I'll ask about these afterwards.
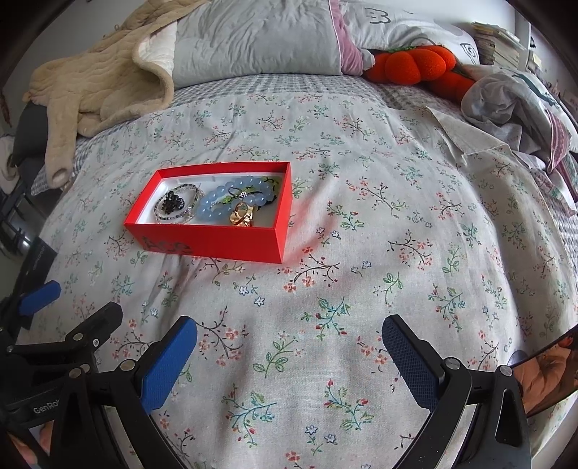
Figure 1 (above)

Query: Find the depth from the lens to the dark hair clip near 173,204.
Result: 22.1 cm.
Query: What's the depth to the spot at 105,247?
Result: 24.5 cm.
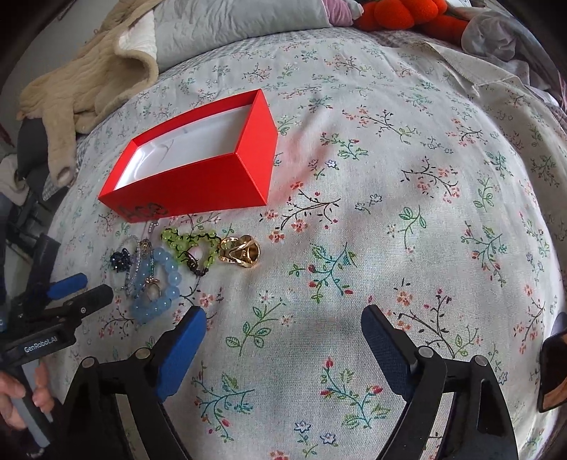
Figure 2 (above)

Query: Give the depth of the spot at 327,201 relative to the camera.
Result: 16.2 cm.
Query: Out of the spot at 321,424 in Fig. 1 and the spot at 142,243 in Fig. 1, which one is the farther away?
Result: The spot at 142,243 in Fig. 1.
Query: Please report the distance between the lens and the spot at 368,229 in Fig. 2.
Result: 14.3 cm.
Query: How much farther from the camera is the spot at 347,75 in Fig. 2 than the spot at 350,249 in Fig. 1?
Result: 3.4 cm.
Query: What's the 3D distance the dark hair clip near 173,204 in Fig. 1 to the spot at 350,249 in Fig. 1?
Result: 19.9 cm.
